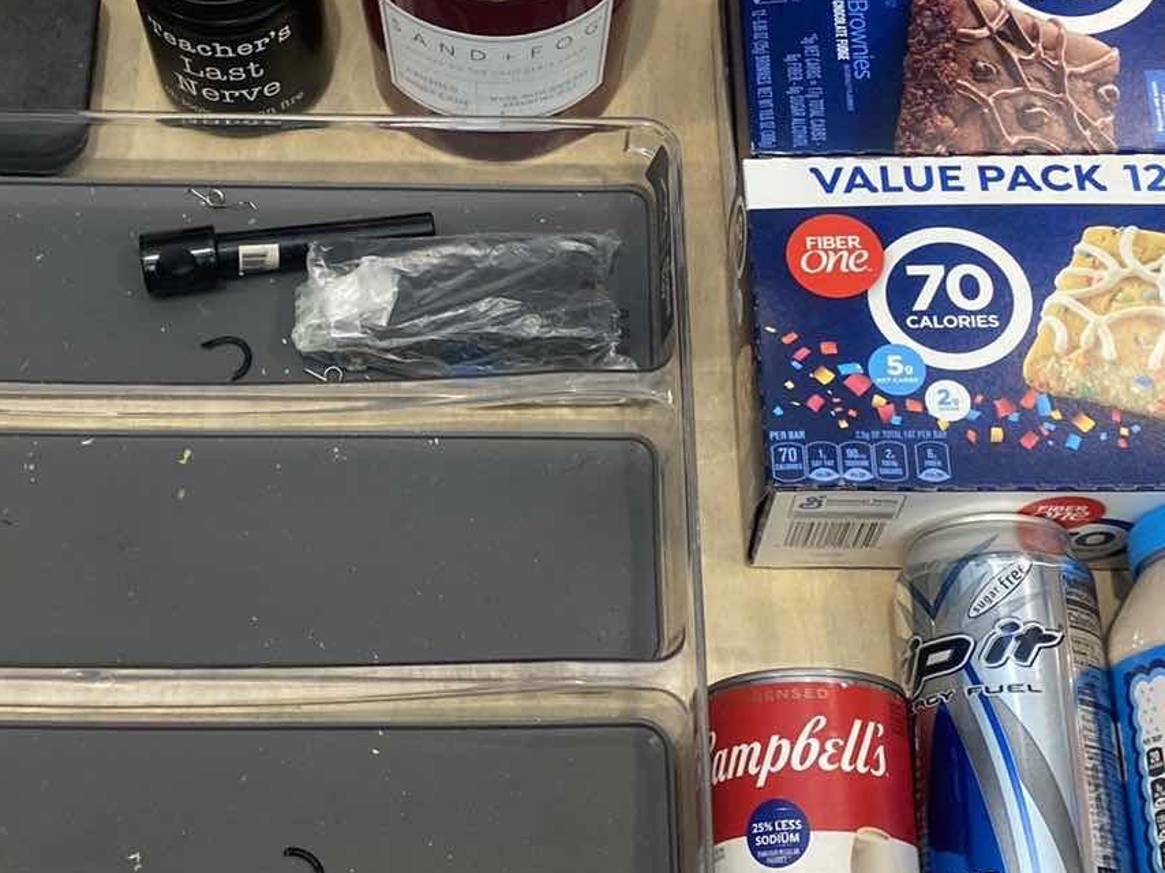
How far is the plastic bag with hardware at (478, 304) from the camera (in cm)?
75.5
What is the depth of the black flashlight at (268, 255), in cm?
76.3
